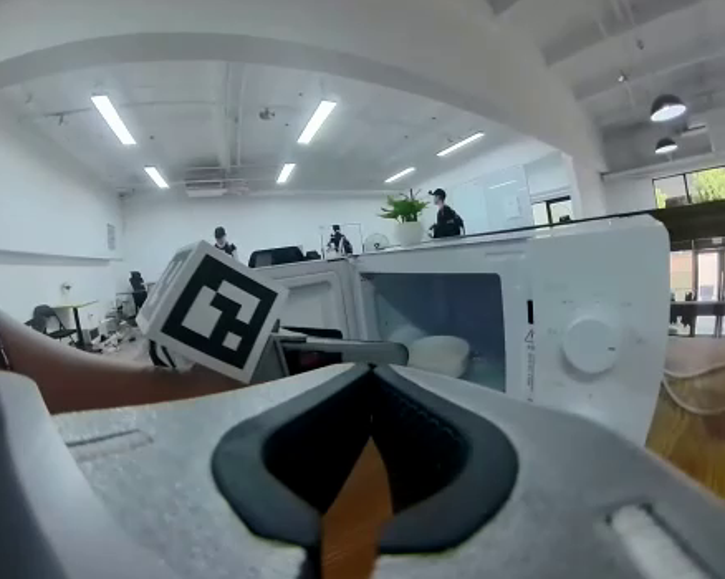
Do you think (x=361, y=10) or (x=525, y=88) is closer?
(x=361, y=10)

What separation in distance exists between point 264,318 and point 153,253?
5.969 metres

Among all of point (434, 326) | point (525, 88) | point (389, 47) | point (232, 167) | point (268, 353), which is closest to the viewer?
point (268, 353)

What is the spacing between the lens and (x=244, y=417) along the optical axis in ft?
0.233

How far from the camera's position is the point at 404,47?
1197 millimetres

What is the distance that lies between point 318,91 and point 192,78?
165.1 cm

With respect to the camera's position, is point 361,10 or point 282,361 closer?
point 282,361

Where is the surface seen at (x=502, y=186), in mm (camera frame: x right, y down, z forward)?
(2722, -1935, 4128)

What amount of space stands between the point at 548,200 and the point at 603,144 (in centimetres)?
206.6

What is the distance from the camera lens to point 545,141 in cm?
233.9

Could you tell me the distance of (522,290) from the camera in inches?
8.02

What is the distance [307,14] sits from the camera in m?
0.891

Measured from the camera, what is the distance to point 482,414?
7.1 centimetres

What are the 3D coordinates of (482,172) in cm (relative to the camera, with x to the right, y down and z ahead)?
(243.1, -229.8, 433.2)

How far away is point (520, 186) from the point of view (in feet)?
12.752

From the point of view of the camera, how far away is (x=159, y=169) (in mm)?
3581

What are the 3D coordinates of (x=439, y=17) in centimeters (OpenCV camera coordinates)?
(63.6, -227.7, 129.6)

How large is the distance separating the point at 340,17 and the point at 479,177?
4312 millimetres

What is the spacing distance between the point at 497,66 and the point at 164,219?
6.111 meters

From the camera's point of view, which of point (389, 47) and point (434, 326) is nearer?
point (434, 326)

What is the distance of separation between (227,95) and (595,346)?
394.5 centimetres

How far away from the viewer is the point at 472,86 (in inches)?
59.95

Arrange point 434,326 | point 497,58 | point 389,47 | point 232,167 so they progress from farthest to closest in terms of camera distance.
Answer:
point 232,167 → point 497,58 → point 389,47 → point 434,326
